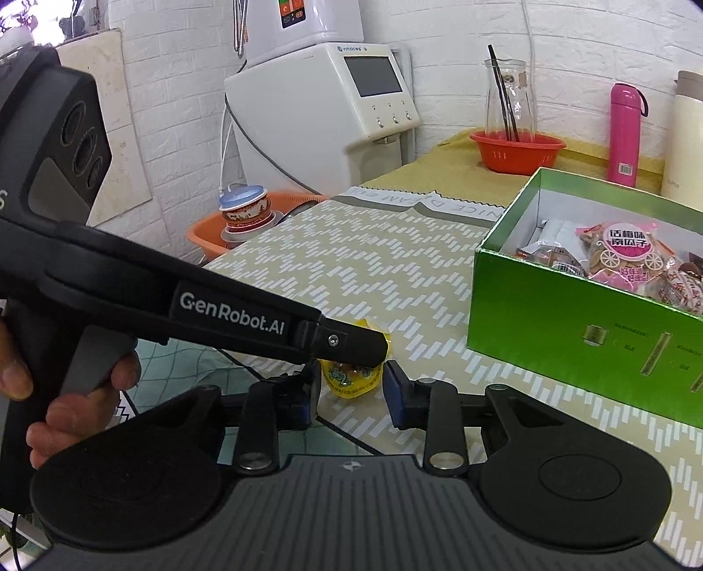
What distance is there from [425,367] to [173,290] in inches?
6.13

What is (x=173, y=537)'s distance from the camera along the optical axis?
32 mm

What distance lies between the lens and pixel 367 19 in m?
0.629

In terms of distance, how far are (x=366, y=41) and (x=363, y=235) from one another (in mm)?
651

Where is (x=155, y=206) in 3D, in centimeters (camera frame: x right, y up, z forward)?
(-54.8, 22.0, 77.0)

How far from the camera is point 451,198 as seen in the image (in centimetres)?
41.9

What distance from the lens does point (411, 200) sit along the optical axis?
1.389ft

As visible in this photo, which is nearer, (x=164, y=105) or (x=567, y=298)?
(x=567, y=298)

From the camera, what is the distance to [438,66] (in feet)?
2.002

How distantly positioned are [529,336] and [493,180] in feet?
1.285

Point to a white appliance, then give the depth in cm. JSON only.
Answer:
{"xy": [330, 110], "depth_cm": 58.6}

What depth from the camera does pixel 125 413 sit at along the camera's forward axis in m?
0.176

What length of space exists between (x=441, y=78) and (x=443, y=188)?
380mm

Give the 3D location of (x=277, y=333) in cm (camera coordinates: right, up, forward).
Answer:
(-2.0, -1.2, 8.3)

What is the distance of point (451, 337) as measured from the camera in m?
0.206

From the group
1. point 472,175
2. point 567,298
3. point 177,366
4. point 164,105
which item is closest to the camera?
point 567,298

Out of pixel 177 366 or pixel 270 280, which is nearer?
pixel 177 366

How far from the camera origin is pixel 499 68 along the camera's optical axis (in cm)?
42.8
